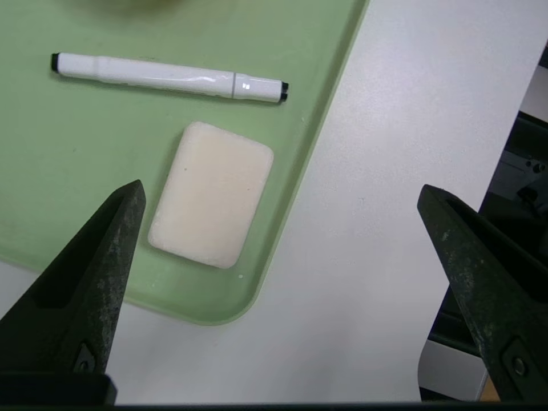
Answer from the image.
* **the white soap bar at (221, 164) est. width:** 5.8 cm
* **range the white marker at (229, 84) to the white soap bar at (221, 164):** 5.4 cm
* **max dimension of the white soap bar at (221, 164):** 8.4 cm
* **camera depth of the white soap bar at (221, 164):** 23.2 cm
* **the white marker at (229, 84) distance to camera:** 24.1 cm
